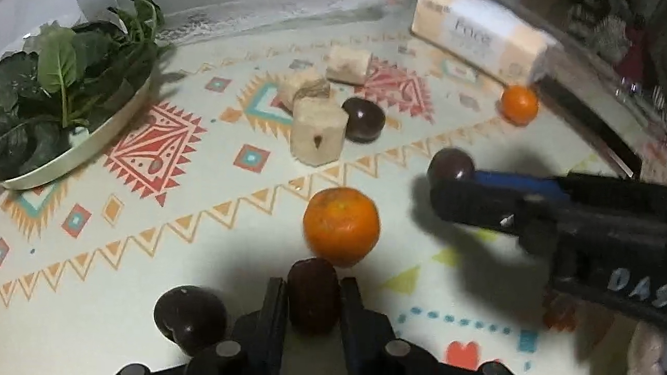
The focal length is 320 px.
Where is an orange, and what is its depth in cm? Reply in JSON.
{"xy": [341, 224], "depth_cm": 12.3}
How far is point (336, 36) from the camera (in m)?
0.287
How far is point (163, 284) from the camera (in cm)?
13.1
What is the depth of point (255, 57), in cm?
25.4
